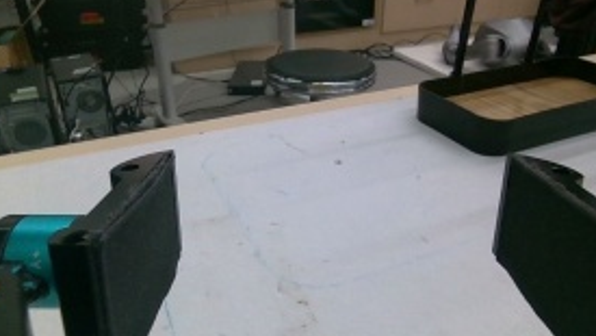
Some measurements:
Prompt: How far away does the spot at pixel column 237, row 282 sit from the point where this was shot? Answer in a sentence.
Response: From the viewpoint of this photo, the spot at pixel column 237, row 282 is 0.24 metres away.

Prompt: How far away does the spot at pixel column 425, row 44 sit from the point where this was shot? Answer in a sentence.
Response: From the viewpoint of this photo, the spot at pixel column 425, row 44 is 2.91 metres away.

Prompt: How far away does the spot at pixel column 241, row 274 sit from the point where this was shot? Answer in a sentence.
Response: From the viewpoint of this photo, the spot at pixel column 241, row 274 is 0.25 metres away.

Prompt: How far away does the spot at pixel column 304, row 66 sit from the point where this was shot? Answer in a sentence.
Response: From the viewpoint of this photo, the spot at pixel column 304, row 66 is 1.30 metres away.

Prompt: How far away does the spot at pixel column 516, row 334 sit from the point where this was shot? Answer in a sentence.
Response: From the viewpoint of this photo, the spot at pixel column 516, row 334 is 0.21 metres away.

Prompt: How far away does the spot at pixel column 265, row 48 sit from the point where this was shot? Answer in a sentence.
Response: From the viewpoint of this photo, the spot at pixel column 265, row 48 is 2.55 metres away.

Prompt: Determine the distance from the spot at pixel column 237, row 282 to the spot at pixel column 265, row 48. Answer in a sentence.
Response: The distance separating the spot at pixel column 237, row 282 and the spot at pixel column 265, row 48 is roughly 2.41 metres.

